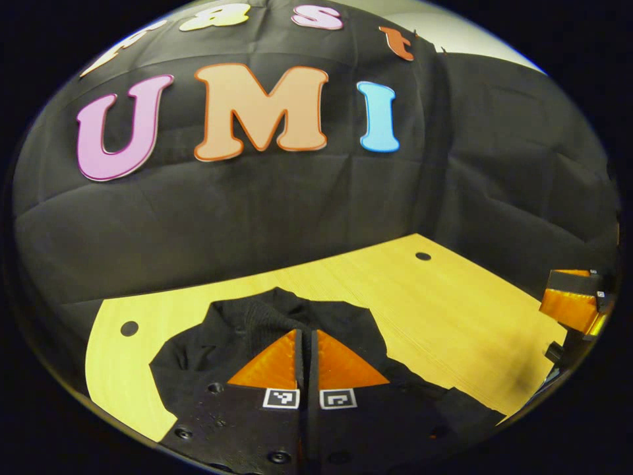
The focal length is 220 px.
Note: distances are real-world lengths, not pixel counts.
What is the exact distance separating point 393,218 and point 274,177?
431mm

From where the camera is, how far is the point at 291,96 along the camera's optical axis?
38.5cm

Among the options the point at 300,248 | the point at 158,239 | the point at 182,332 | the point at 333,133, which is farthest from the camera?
the point at 300,248

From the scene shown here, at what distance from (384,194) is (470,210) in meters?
0.343

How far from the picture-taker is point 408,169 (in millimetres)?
615

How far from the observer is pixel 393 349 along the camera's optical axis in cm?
28.4

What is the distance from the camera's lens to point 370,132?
0.505 metres

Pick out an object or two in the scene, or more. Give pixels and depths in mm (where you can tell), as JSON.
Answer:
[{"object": "black garment", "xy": [256, 316]}, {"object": "wooden table", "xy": [455, 311], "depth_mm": 350}]

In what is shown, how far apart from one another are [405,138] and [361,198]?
28.5 centimetres

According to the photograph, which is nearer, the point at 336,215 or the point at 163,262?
the point at 163,262

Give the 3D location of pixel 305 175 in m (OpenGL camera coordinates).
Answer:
(-0.026, 0.175, -0.494)

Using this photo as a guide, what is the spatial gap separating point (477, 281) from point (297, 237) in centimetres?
52.8

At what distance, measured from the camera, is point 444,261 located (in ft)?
1.804

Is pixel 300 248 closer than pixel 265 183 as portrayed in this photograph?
No

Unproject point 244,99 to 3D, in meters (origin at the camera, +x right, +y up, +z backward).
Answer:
(-0.156, 0.350, -0.347)

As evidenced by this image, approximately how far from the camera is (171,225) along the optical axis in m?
0.402

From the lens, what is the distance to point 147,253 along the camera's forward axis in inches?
15.50

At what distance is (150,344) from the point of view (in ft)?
0.814
